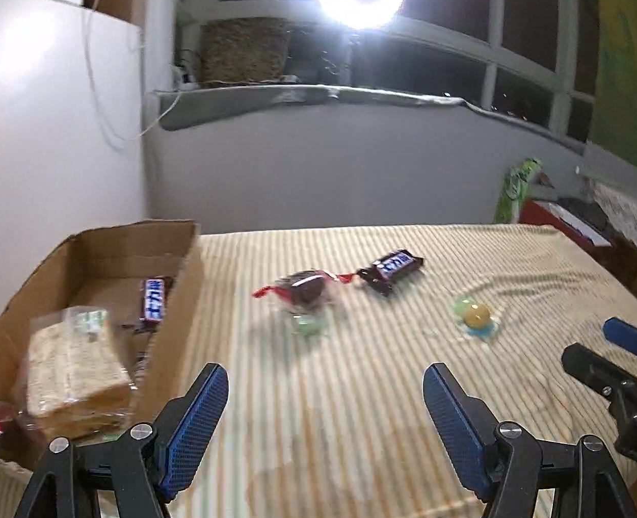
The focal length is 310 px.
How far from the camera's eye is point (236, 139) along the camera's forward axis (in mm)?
697

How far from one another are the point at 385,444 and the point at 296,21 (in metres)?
1.495

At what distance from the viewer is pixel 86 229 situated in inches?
15.41

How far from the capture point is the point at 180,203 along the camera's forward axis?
74.6cm

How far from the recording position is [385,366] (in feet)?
0.716

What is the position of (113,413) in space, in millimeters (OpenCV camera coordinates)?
(-124, 90, 142)

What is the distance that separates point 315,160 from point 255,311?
22.79 inches

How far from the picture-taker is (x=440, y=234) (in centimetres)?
41.0

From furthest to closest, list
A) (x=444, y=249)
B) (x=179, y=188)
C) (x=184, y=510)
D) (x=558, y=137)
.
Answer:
1. (x=558, y=137)
2. (x=179, y=188)
3. (x=444, y=249)
4. (x=184, y=510)

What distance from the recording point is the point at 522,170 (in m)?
0.838

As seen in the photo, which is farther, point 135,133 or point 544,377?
point 135,133

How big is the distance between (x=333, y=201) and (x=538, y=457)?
80.6cm

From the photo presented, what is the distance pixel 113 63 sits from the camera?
0.409m

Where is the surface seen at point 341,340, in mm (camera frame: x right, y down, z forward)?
(18, 64, 241)

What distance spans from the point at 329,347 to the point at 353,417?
6.5 cm

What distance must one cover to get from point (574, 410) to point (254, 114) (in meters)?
0.772

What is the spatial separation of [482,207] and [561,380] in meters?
0.866

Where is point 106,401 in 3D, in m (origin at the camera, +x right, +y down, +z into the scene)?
(-0.126, 0.080, 0.140)

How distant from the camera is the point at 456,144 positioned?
80.4cm

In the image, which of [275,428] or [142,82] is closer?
[275,428]

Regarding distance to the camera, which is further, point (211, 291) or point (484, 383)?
point (211, 291)

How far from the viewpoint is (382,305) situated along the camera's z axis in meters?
0.279

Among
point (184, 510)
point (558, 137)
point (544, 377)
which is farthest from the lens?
point (558, 137)
